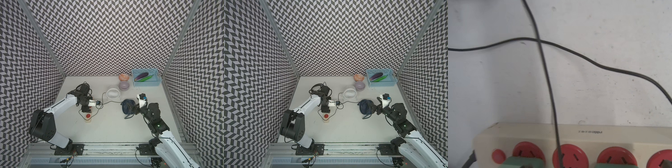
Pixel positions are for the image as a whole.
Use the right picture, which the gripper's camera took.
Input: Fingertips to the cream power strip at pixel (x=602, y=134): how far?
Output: 51 millimeters.
